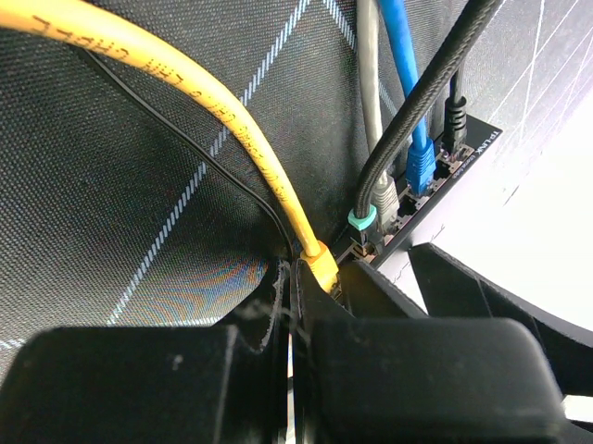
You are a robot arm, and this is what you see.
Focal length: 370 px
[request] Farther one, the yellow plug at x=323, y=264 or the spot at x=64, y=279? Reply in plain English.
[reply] Between the yellow plug at x=323, y=264 and the spot at x=64, y=279, the more distant from the lens is the yellow plug at x=323, y=264.
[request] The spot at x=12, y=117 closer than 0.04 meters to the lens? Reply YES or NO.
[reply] NO.
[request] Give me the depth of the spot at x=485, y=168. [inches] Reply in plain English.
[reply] From where the picture was taken, the spot at x=485, y=168 is about 8.6 inches away.
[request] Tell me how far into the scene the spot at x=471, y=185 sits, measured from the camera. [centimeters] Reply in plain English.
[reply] The depth of the spot at x=471, y=185 is 21.4 centimeters.
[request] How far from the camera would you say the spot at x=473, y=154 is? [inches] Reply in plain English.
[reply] Relative to the camera, the spot at x=473, y=154 sits at a depth of 7.6 inches.
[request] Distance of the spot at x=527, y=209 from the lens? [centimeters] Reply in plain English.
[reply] The spot at x=527, y=209 has a depth from the camera of 66.3 centimeters.
